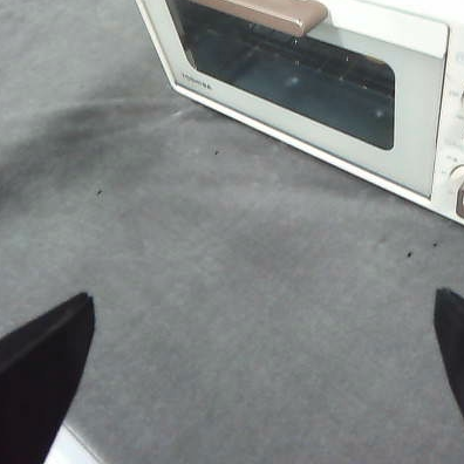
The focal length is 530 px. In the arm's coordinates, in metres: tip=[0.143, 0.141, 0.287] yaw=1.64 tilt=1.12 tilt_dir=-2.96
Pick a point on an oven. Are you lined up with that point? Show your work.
Oven: at (348, 53)
Going straight down, the gripper lands: below the image
Offset right in the image ≈ 0.035 m
Offset up in the image ≈ 0.247 m
Image right, in the arm's axes = (cos(yaw), sin(yaw)) = (cos(1.64), sin(1.64)) = (-0.069, 0.998)
Image up, in the arm's axes = (-sin(yaw), cos(yaw)) = (-0.998, -0.069)
Move = offset right * image right + offset up * image up = 0.035 * (-0.069, 0.998) + 0.247 * (-0.998, -0.069) = (-0.249, 0.018) m
Target = tip + move = (0.143, 0.141) + (-0.249, 0.018) = (-0.106, 0.159) m
Length of the move = sqrt((-0.249)^2 + 0.018^2) = 0.250 m
Lined up (within 0.02 m)? 0.250 >= 0.02, so no
